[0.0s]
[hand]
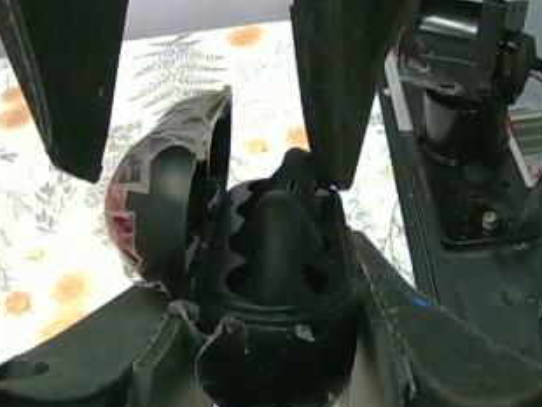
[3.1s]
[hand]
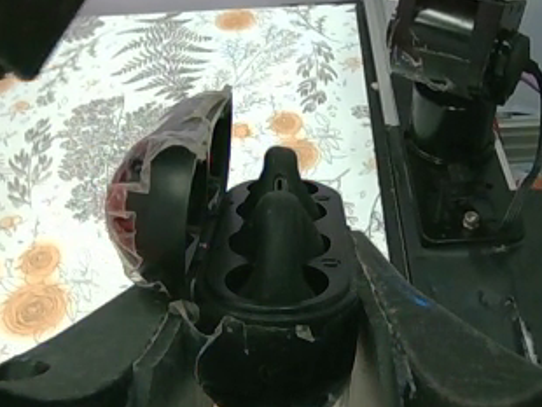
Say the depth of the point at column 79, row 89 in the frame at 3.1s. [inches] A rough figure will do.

25 inches

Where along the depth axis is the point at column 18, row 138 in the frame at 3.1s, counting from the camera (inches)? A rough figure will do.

23 inches

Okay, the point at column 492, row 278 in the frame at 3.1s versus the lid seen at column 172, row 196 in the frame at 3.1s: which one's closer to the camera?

the lid seen at column 172, row 196 in the frame at 3.1s

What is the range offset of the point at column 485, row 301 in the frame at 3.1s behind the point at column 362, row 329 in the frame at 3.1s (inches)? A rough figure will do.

14 inches

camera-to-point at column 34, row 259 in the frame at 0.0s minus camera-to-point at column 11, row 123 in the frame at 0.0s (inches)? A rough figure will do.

-5 inches

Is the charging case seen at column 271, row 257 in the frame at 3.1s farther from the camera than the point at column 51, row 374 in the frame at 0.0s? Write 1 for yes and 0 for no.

1

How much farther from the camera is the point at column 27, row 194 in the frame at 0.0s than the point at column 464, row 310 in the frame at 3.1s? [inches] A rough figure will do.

6 inches

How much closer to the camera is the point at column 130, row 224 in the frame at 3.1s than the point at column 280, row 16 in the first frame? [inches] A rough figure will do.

26 inches

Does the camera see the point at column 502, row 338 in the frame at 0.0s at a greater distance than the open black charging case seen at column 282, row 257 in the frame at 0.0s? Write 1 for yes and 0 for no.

1

